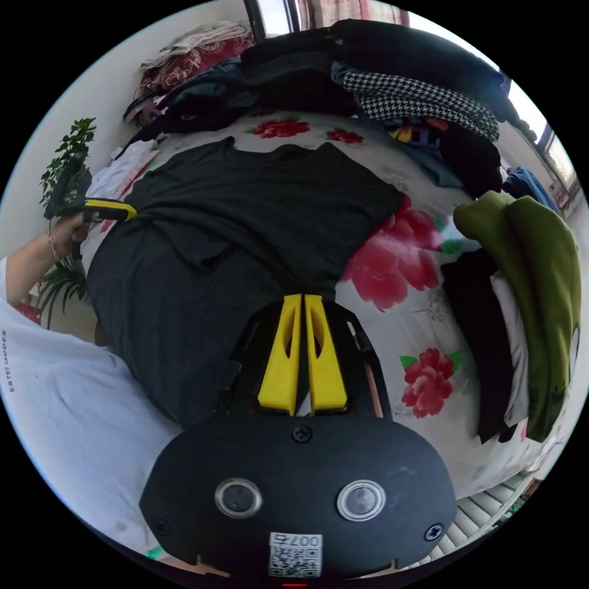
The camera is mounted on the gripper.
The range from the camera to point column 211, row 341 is 185 mm.
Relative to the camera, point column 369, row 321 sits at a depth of 180 mm.
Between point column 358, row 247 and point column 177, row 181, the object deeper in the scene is point column 177, row 181.
